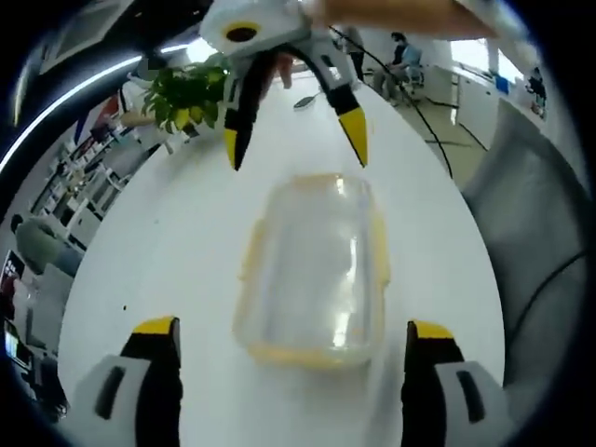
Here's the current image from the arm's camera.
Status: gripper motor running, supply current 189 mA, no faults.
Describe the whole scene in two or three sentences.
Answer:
A wide-angle view looks over a white table holding a clear, rounded rectangular container with yellowish edges. Black and yellow gripper tips show at the bottom, and another gripper with yellow tips reaches in from the top near a leafy green plant. Behind the table is a bright indoor room with desks, cluttered shelves and seated people.
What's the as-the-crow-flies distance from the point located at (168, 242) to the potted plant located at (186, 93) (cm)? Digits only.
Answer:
42.3
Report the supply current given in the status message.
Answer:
189 mA
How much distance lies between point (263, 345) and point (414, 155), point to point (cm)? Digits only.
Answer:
39.3
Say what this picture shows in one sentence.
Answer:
A clear container with yellowish edges sits on a white table, with yellow-tipped gripper jaws around it and an office-like room behind.
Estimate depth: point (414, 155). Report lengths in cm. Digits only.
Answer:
30.4
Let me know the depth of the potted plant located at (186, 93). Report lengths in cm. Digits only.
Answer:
39.3
